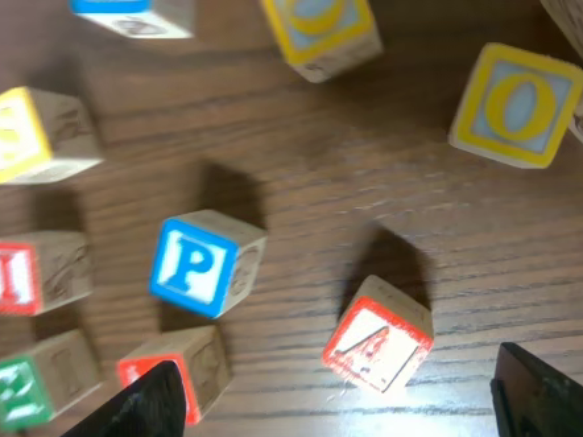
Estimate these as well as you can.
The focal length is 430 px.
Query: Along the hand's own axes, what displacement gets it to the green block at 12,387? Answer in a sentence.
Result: Move 13.5 cm to the left, 6.4 cm down and 6.6 cm forward.
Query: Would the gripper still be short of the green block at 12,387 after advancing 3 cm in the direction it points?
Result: Yes.
